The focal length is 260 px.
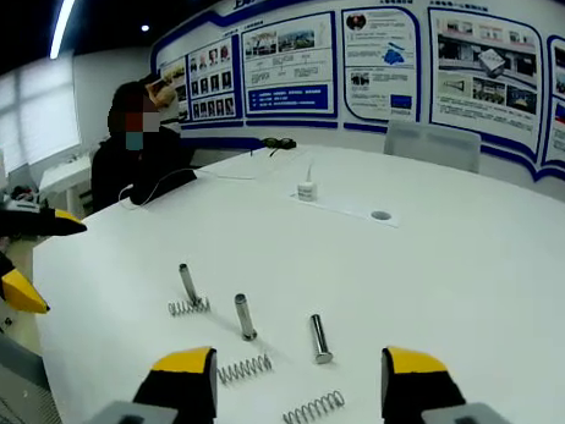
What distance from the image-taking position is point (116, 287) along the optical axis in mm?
328

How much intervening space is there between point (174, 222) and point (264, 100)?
2.513 meters

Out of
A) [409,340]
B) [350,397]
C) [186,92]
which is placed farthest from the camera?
[186,92]

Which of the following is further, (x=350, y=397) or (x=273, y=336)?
(x=273, y=336)

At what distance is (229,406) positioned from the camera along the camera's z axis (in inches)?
6.86

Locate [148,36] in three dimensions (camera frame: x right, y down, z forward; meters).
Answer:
(-2.517, -3.281, 3.437)

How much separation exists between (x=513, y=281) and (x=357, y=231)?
0.947ft

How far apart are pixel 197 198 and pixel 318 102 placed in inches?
80.19

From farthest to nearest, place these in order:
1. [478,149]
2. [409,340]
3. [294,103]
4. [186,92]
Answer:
1. [186,92]
2. [294,103]
3. [478,149]
4. [409,340]

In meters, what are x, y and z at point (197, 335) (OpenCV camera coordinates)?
(-0.097, 0.135, 0.252)

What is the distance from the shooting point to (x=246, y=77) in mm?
2696

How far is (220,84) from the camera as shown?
2.982m

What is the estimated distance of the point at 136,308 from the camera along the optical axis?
28.9cm

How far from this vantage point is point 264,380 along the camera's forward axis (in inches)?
7.86

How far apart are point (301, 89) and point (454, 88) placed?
144.1 centimetres

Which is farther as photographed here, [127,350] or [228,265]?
[228,265]

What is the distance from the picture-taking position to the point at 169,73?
3557 mm

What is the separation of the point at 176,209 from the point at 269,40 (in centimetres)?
251.4

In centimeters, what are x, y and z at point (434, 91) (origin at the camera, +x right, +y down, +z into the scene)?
(117.2, -98.6, 160.7)

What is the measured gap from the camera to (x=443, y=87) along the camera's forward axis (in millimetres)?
1550

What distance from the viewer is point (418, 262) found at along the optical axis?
1.127 ft

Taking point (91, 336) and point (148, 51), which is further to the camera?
point (148, 51)

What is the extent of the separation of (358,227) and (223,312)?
28.4cm
